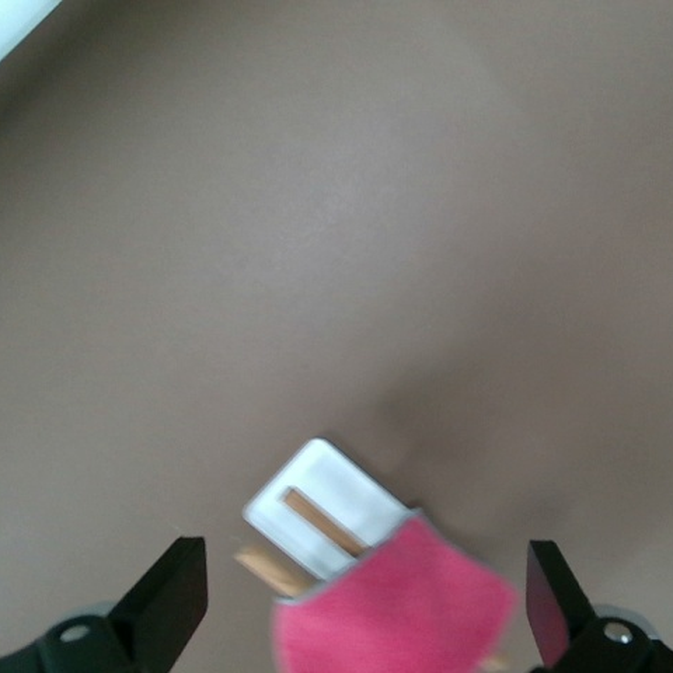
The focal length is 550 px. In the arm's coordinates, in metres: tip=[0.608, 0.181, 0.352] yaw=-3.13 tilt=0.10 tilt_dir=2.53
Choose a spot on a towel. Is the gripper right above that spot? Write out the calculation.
Towel: pixel (398, 606)
Going straight down, the gripper lands at: (364, 355)
Error right in the image ≈ 0.020 m
Error up in the image ≈ -0.185 m
Image right, in the arm's axes = (cos(yaw), sin(yaw)) = (cos(-3.13), sin(-3.13)) = (-1.000, -0.012)
Image up, in the arm's axes = (-sin(yaw), cos(yaw)) = (0.012, -1.000)
Move = error right · image right + error up · image up = 0.020 · (-1.000, -0.012) + (-0.185) · (0.012, -1.000) = (-0.022, 0.185) m
Goal = tip + move = (0.608, 0.181) + (-0.022, 0.185) = (0.586, 0.366) m
Length of the move = √((-0.022)² + 0.185²) = 0.186 m
Lined up (within 0.02 m)? 0.186 ≥ 0.02, so no
